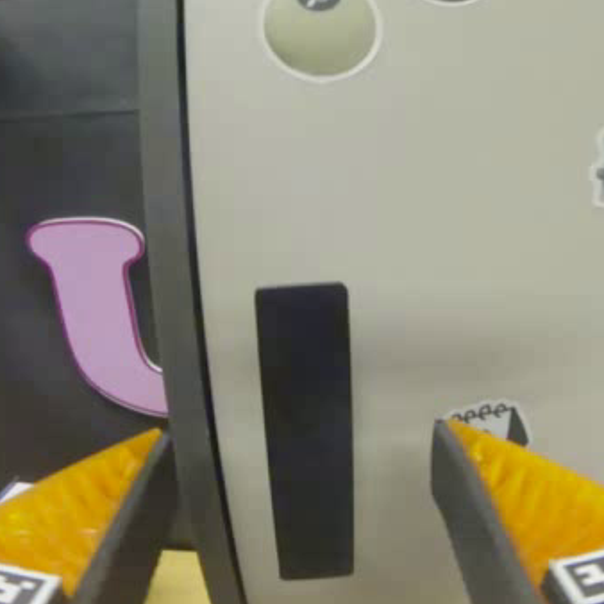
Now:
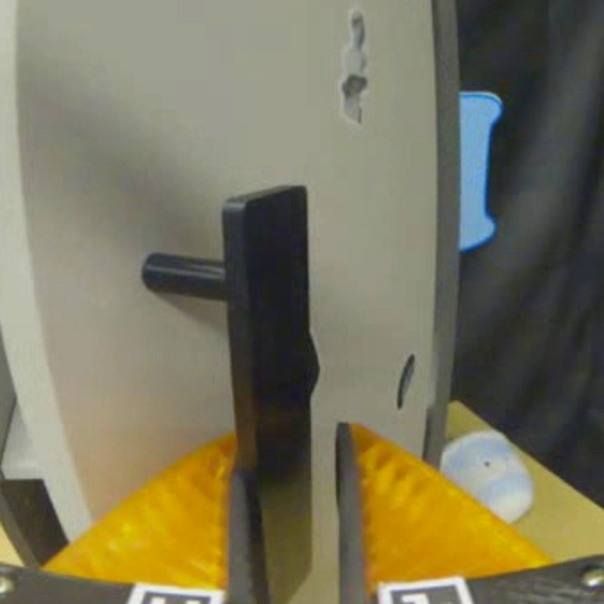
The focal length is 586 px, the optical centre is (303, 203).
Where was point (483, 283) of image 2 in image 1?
out of view
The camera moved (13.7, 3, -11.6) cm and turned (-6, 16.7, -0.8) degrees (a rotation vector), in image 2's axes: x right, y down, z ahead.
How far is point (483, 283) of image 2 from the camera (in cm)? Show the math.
Match in image 1: out of view, so can't triangulate
Depth by eye ≈ 105.4 cm
